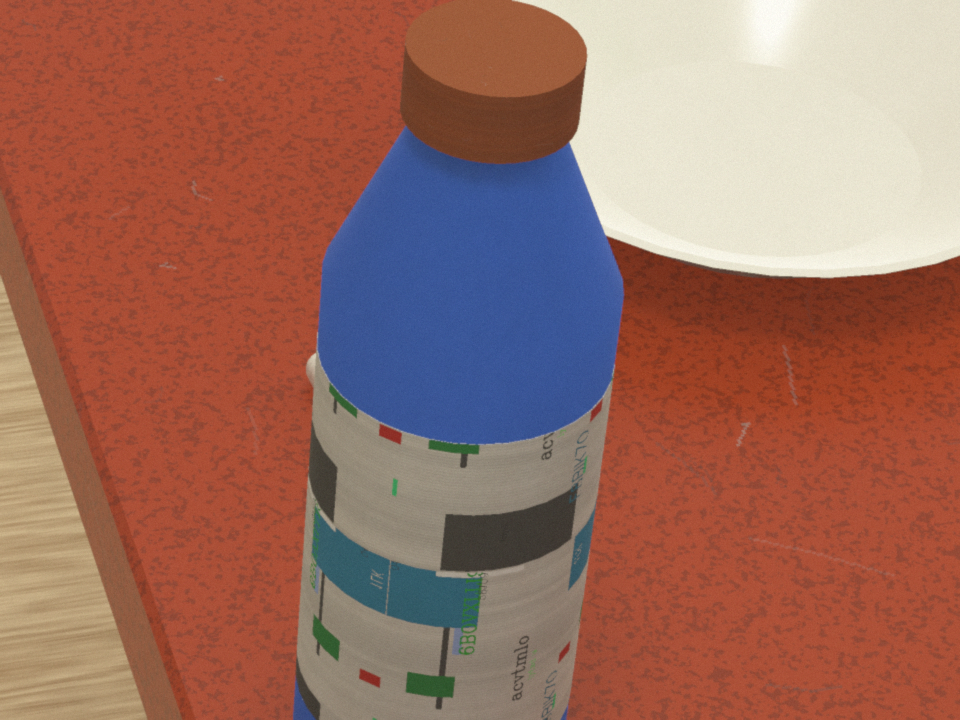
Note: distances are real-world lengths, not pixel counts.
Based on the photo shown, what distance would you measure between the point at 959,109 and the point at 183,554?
9.63 inches

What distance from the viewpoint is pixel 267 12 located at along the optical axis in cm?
83.6

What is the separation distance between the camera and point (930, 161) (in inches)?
31.38

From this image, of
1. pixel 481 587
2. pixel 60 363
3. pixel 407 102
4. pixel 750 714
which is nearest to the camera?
pixel 407 102

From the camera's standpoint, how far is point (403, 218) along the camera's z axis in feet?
1.798

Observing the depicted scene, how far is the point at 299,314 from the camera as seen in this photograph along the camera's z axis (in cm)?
73.7

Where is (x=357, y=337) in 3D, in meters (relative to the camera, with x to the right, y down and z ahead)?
(-0.021, -0.004, 0.556)

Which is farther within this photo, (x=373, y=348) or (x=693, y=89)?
(x=693, y=89)

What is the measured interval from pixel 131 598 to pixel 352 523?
0.107 meters

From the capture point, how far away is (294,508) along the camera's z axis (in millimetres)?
685

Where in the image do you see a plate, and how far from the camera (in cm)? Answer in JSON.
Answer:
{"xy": [773, 131], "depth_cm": 80.4}

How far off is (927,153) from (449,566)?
26.6 centimetres

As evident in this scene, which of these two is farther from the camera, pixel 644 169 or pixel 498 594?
pixel 644 169

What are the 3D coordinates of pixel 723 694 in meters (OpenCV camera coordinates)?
(0.048, 0.066, 0.651)

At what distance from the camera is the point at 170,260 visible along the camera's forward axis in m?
0.749

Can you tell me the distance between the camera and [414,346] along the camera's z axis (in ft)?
1.805

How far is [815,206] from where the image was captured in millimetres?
780

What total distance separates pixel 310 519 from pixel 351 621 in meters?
0.020
